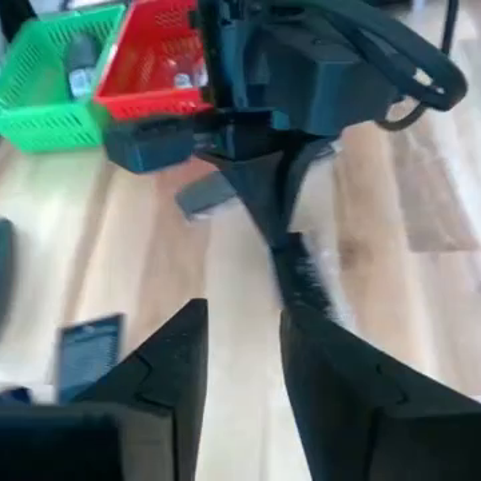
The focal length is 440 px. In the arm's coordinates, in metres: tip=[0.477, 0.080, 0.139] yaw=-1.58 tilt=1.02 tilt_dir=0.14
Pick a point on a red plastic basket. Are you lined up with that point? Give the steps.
Red plastic basket: at (144, 42)
Going straight down, the gripper lands at: (287, 446)
Error right in the picture ≈ -0.096 m
Error up in the picture ≈ 0.365 m
Picture right, in the arm's axes = (cos(yaw), sin(yaw)) = (cos(-1.58), sin(-1.58)) = (-0.009, -1.000)
Picture up, in the arm's axes = (-sin(yaw), cos(yaw)) = (1.000, -0.009)
Move = error right × picture right + error up × picture up = -0.096 × (-0.009, -1.000) + 0.365 × (1.000, -0.009) = (0.366, 0.093) m
New position = tip + move = (0.477, 0.080) + (0.366, 0.093) = (0.843, 0.173) m
Distance to move = √(0.366² + 0.093²) = 0.378 m
Lined up (within 0.02 m)? 0.378 ≥ 0.02, so no
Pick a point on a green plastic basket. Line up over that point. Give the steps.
Green plastic basket: at (64, 119)
Going straight down, the gripper lands at: (287, 446)
Error right in the picture ≈ -0.153 m
Error up in the picture ≈ 0.248 m
Picture right, in the arm's axes = (cos(yaw), sin(yaw)) = (cos(-1.58), sin(-1.58)) = (-0.009, -1.000)
Picture up, in the arm's axes = (-sin(yaw), cos(yaw)) = (1.000, -0.009)
Move = error right × picture right + error up × picture up = -0.153 × (-0.009, -1.000) + 0.248 × (1.000, -0.009) = (0.249, 0.151) m
New position = tip + move = (0.477, 0.080) + (0.249, 0.151) = (0.726, 0.231) m
Distance to move = √(0.249² + 0.151²) = 0.291 m
Lined up to begin with (within 0.02 m)? 0.291 ≥ 0.02, so no
